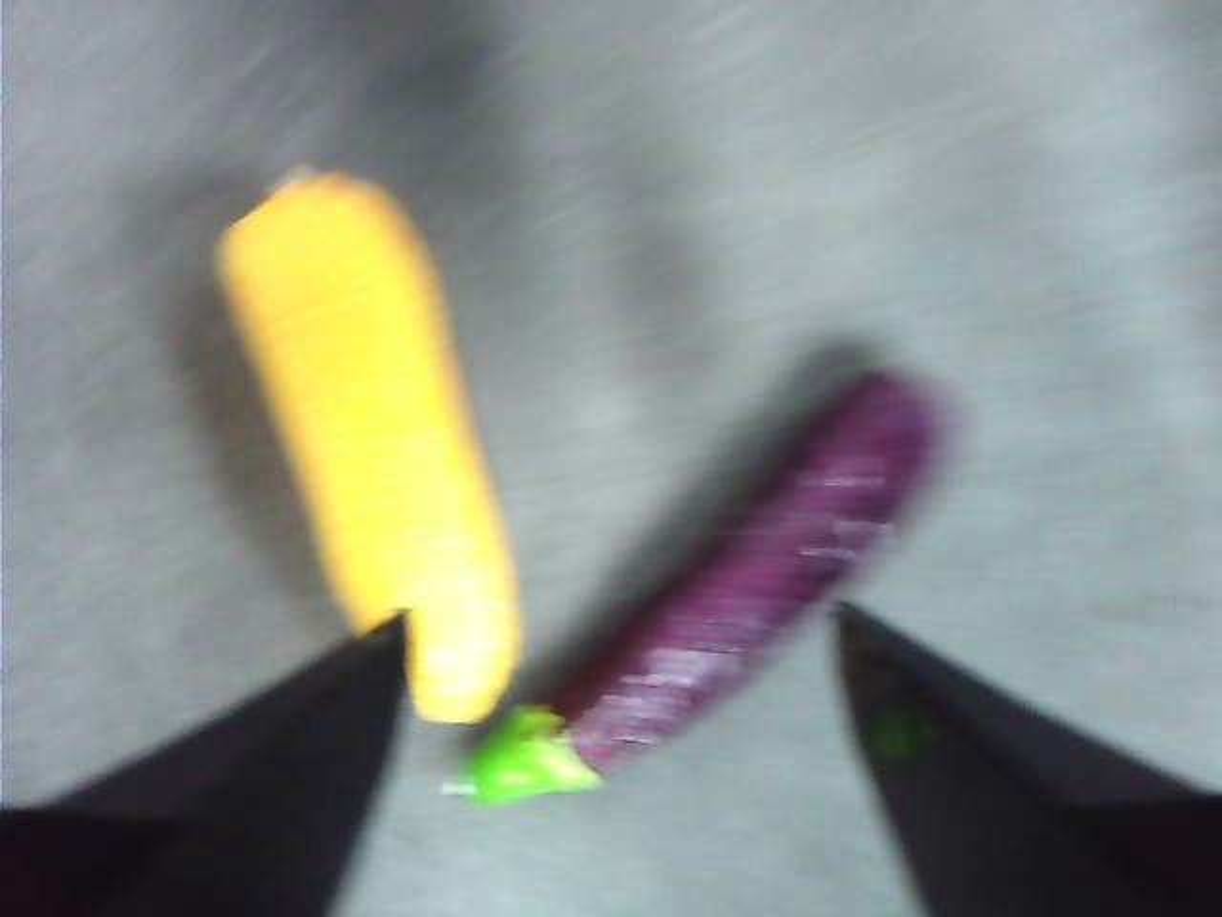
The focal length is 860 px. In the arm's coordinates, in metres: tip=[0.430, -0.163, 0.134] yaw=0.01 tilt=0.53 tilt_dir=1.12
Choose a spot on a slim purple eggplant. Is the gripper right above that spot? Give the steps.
Slim purple eggplant: pixel (755, 575)
Spot straight below the gripper: (519, 598)
Error right in the picture ≈ 0.059 m
Error up in the picture ≈ 0.006 m
Picture right, in the arm's axes = (cos(yaw), sin(yaw)) = (cos(0.01), sin(0.01)) = (1.000, 0.010)
Picture up, in the arm's axes = (-sin(yaw), cos(yaw)) = (-0.010, 1.000)
Move = error right × picture right + error up × picture up = 0.059 × (1.000, 0.010) + 0.006 × (-0.010, 1.000) = (0.059, 0.007) m
Goal = tip + move = (0.430, -0.163) + (0.059, 0.007) = (0.489, -0.156) m
Length of the move = √(0.059² + 0.007²) = 0.059 m
Lined up (within 0.02 m)? 0.059 ≥ 0.02, so no
